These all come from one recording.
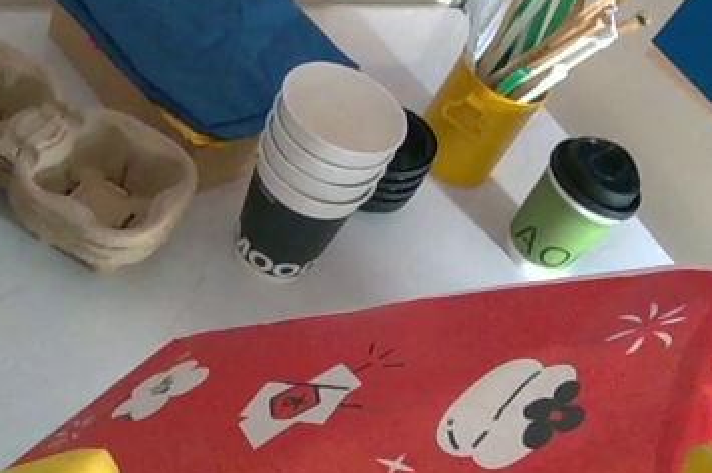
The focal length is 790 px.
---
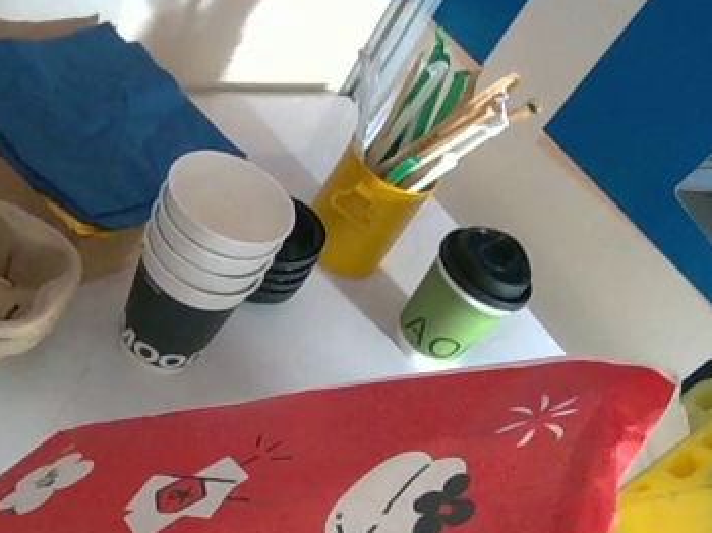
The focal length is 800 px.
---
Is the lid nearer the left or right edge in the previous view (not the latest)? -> right
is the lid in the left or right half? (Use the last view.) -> right
